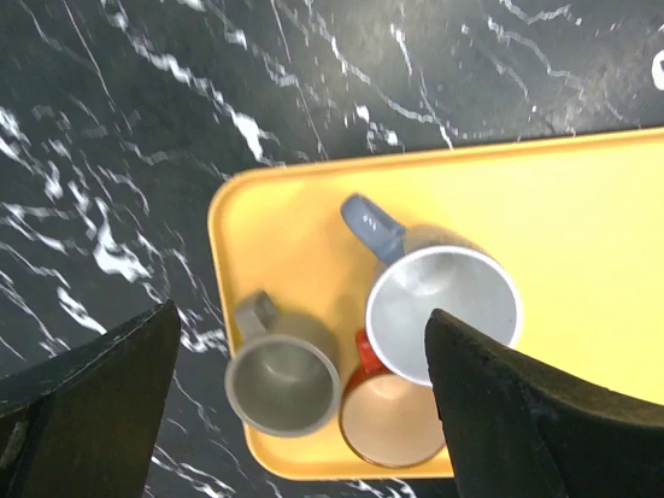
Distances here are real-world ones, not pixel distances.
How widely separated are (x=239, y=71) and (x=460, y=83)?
127 mm

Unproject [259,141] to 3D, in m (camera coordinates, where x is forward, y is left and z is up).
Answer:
(0.284, 0.044, 0.065)

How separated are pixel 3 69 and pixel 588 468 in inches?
13.80

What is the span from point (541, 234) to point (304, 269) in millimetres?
145

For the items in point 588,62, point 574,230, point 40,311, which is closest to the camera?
point 588,62

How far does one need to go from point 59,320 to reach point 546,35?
14.12 inches

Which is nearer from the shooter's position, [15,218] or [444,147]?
[444,147]

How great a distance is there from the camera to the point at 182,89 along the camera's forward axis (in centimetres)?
27.8

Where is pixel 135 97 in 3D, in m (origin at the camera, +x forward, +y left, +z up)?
(0.280, 0.119, 0.092)

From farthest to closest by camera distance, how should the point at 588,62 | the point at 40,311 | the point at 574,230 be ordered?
the point at 40,311 → the point at 574,230 → the point at 588,62

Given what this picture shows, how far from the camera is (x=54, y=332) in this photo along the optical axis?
12.96 inches

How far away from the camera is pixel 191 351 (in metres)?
0.327

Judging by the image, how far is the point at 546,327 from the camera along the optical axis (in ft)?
1.000

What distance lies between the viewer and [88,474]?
84mm

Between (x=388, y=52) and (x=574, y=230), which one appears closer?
(x=388, y=52)

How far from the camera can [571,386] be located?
8.5 cm

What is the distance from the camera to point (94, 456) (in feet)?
0.284

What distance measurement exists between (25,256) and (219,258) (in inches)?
5.66

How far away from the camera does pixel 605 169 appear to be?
276 mm

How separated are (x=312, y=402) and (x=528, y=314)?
14.6 centimetres

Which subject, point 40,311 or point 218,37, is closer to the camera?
point 218,37

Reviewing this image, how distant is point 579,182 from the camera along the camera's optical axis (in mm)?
279

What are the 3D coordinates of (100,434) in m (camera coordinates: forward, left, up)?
(0.089, 0.045, -0.036)
